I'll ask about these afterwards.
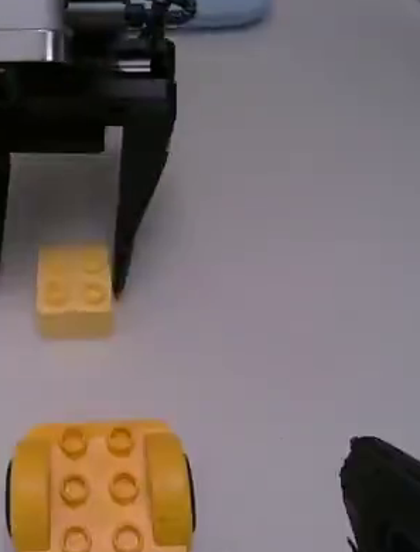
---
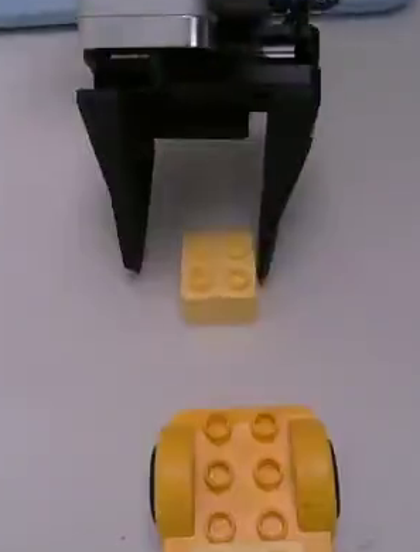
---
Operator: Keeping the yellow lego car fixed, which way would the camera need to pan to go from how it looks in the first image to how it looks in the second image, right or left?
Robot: left
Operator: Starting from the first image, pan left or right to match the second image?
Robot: left
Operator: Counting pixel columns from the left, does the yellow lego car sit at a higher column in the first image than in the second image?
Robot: no
